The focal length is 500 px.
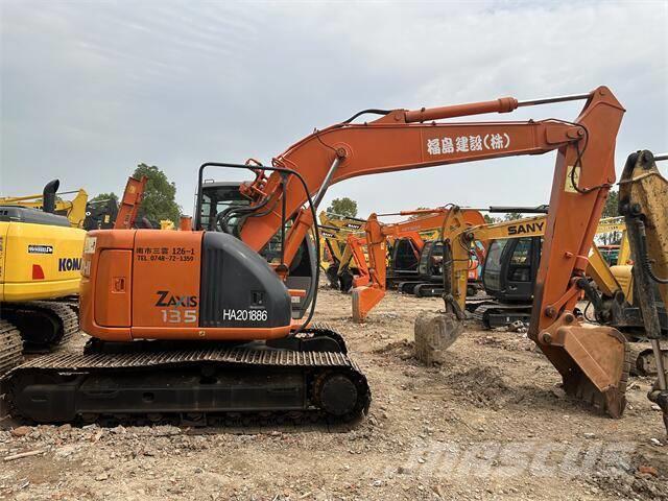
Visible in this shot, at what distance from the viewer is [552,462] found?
13.1 feet

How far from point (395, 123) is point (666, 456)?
3.92 m

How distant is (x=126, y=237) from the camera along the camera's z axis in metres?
4.51

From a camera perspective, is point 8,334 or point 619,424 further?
point 8,334

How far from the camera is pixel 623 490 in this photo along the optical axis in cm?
353

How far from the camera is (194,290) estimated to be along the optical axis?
447 centimetres

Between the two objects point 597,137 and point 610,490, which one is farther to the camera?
point 597,137

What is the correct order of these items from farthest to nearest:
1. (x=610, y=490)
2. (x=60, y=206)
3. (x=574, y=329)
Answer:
(x=60, y=206)
(x=574, y=329)
(x=610, y=490)

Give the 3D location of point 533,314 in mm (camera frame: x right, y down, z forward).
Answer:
(2253, 723, 5633)

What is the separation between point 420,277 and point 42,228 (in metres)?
15.2

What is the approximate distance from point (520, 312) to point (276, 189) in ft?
27.1

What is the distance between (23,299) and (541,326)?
6168mm

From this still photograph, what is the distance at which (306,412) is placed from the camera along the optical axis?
4711mm

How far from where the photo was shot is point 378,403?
5.35 metres

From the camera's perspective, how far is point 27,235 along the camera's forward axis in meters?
6.14

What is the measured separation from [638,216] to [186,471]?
4.26 metres

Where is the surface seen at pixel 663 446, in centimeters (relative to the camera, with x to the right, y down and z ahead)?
(284, 169, 432)

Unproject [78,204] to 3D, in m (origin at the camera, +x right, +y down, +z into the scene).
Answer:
(-6.82, -1.24, 13.35)

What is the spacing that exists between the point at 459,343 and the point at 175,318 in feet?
20.3

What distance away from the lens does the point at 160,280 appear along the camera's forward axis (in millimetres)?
4473

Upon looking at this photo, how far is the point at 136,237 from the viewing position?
4.51 m

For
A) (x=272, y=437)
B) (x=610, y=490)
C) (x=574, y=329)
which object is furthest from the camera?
(x=574, y=329)

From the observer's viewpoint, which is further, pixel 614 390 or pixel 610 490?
pixel 614 390
